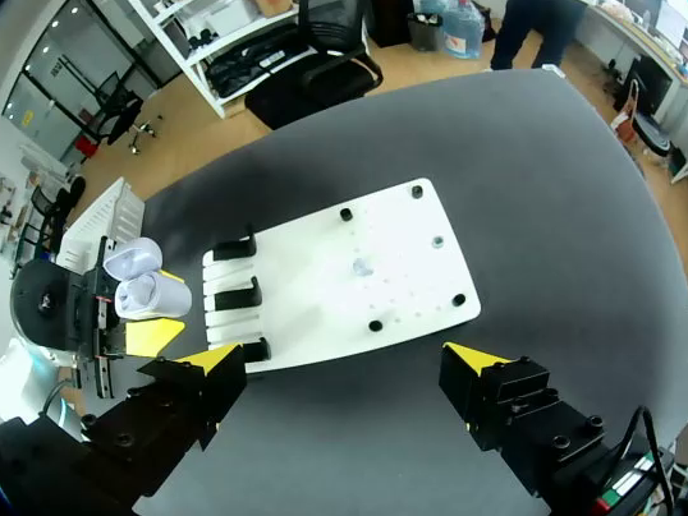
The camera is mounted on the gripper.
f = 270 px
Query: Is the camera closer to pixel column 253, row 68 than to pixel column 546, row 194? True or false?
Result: False
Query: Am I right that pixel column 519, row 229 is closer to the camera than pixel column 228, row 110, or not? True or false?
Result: True
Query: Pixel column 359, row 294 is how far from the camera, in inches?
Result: Approximately 10.3 in.
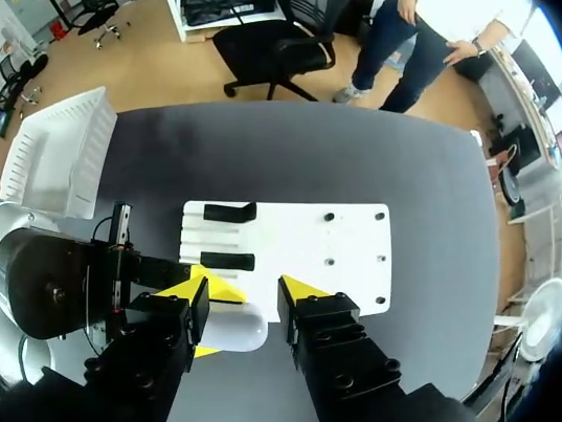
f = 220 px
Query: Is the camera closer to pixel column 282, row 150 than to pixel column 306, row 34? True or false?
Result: True
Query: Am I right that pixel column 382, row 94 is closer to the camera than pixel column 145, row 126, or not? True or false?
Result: False
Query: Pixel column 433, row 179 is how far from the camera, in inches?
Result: Approximately 13.4 in.
